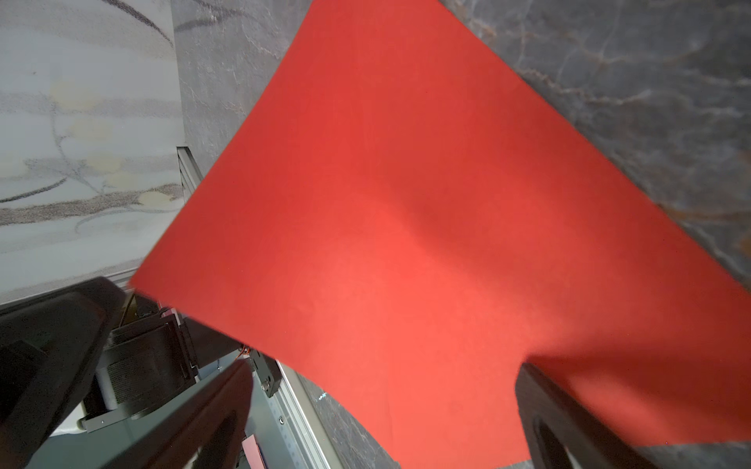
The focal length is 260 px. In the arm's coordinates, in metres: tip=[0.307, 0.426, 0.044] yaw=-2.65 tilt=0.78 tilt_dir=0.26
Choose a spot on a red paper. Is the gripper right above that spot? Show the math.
Red paper: at (408, 235)
Spot straight below the gripper: (436, 330)
Error right in the image ≈ -0.016 m
Error up in the image ≈ 0.039 m
Image right, in the arm's axes = (cos(yaw), sin(yaw)) = (cos(-2.65), sin(-2.65)) = (-0.882, -0.472)
Image up, in the arm's axes = (-sin(yaw), cos(yaw)) = (0.472, -0.882)
Move = error right · image right + error up · image up = -0.016 · (-0.882, -0.472) + 0.039 · (0.472, -0.882) = (0.033, -0.027) m
Target = tip + move = (0.307, 0.426) + (0.033, -0.027) = (0.340, 0.399) m
Distance to move = √(0.033² + (-0.027)²) = 0.043 m
Lined up (within 0.02 m)? 0.043 ≥ 0.02, so no
